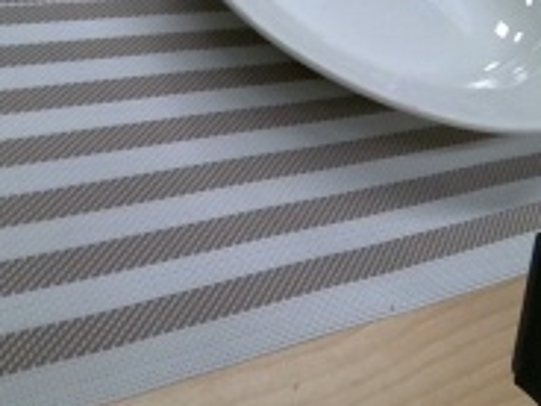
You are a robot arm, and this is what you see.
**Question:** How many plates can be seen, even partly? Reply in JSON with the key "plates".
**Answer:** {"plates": 1}

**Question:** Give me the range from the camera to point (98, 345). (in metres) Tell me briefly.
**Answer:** From the lens, point (98, 345) is about 0.170 m away.

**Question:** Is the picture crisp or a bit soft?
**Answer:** A bit soft and grainy

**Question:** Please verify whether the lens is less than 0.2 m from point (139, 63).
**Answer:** no

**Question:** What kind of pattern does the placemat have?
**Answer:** It has alternating light and brownish-grey stripes with a woven texture.

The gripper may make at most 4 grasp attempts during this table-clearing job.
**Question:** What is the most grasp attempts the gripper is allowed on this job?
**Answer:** The gripper is allowed at most 4 grasp attempts.

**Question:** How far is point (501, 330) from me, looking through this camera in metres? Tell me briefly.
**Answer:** The range from the camera to point (501, 330) is 0.225 m.

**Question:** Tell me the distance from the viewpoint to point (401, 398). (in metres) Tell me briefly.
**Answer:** The camera sees point (401, 398) at a depth of 0.196 m.

